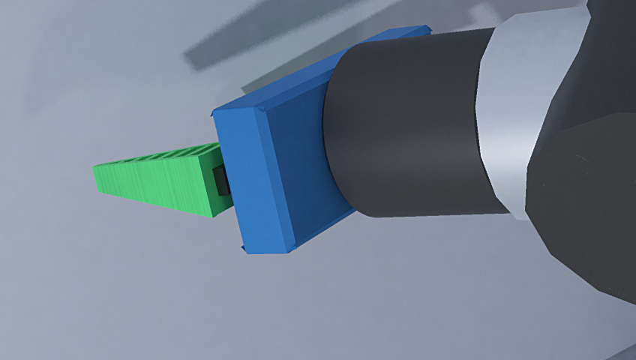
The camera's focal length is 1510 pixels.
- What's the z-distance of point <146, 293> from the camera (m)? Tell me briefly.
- Approximately 0.772 m.
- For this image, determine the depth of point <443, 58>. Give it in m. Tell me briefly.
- 0.559 m from the camera.
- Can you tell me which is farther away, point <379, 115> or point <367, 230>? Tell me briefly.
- My answer is point <367, 230>.
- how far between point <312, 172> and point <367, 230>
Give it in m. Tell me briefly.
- Looks like 0.229 m.
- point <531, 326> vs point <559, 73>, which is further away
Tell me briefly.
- Point <531, 326> is the more distant one.
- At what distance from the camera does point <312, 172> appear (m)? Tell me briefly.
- 0.578 m, roughly.
